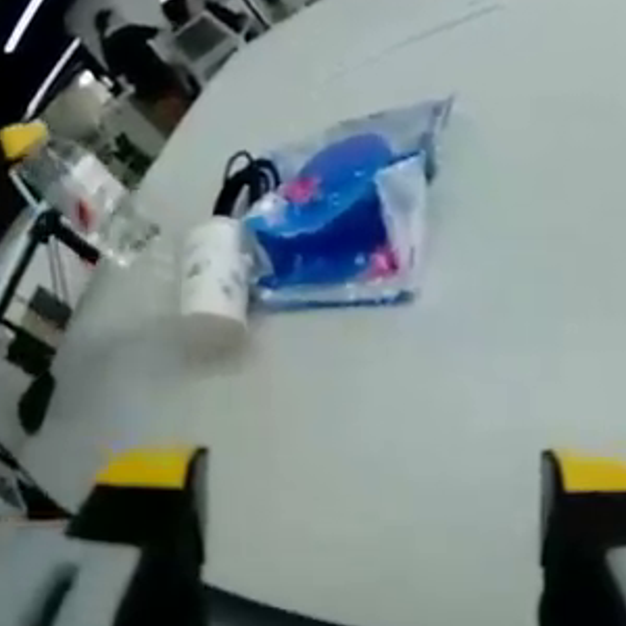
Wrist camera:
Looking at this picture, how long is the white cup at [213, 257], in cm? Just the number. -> 10
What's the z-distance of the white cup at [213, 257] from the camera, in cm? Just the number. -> 31
